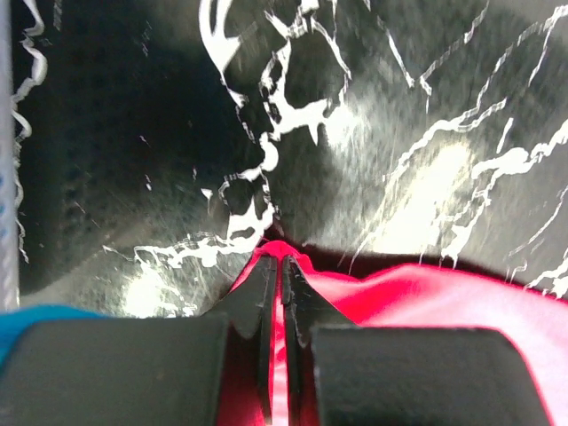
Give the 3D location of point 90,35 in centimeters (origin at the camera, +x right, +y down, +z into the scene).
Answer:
(-6.0, -5.6, 10.5)

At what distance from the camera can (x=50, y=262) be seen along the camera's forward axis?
0.151 m

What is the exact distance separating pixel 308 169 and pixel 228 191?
0.105 feet

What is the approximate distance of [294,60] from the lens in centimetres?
11.1

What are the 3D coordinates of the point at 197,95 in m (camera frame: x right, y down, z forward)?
(-0.029, -0.041, 0.116)

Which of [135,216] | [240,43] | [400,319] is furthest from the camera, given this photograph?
[400,319]

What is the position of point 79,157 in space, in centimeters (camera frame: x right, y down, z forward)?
(-7.6, -2.2, 12.6)

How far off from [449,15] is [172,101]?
92 mm

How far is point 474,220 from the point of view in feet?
0.476

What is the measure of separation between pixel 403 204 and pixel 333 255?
0.037m

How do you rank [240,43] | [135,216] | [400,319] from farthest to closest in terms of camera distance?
[400,319] > [135,216] > [240,43]

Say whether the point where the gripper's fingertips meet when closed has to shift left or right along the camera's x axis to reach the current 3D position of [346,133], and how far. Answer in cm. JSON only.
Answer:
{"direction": "right", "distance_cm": 2.4}

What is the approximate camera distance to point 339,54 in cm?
11.0

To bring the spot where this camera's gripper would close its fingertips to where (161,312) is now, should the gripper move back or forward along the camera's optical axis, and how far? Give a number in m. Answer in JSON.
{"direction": "forward", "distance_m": 0.020}

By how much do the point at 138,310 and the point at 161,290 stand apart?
0.060ft

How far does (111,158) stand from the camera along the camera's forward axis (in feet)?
0.414

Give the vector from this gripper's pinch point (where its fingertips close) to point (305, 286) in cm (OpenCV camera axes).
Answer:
(0.8, 0.2, -4.2)

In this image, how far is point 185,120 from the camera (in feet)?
0.393

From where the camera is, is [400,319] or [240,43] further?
[400,319]

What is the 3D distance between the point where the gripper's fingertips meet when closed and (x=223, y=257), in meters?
0.025

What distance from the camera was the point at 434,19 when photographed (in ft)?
0.346

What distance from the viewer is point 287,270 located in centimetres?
12.7

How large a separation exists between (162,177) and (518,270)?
0.536ft

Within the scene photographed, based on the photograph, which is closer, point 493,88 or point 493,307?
point 493,88

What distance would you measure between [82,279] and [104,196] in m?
0.048

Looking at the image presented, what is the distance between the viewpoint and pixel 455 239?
150mm
